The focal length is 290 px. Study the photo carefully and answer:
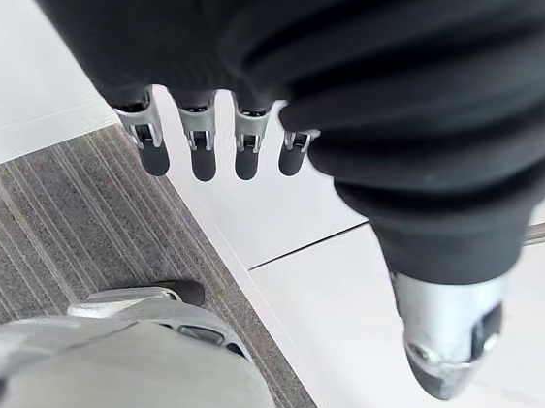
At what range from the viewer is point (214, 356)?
167mm

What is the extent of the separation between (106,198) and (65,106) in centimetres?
17.8

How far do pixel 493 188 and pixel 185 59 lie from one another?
0.217ft

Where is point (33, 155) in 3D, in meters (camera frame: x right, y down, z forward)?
(-0.447, -0.090, 0.556)

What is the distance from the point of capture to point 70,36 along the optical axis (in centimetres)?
6.8

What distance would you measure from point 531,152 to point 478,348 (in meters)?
0.05

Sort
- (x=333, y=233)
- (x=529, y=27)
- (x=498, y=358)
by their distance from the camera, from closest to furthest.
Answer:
(x=529, y=27), (x=498, y=358), (x=333, y=233)

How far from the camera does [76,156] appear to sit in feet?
1.92

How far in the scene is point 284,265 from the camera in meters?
0.47

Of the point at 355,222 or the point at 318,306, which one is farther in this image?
the point at 318,306

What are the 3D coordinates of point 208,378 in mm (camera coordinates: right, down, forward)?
(-33, 90, 150)

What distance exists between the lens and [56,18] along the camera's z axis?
0.205ft

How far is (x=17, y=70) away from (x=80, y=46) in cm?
47.2

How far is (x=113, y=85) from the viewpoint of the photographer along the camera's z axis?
89 millimetres

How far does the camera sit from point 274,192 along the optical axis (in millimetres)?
374

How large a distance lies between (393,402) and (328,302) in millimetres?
208

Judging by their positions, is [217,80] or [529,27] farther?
[217,80]

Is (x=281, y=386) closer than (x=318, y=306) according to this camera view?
No

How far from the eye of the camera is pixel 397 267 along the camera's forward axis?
0.07 metres

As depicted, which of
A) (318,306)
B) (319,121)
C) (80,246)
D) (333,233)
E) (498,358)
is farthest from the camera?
(80,246)

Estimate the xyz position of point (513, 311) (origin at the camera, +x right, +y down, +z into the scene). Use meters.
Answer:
(0.160, 0.071, 0.191)

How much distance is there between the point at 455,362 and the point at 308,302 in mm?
428

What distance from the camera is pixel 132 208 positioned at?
602mm
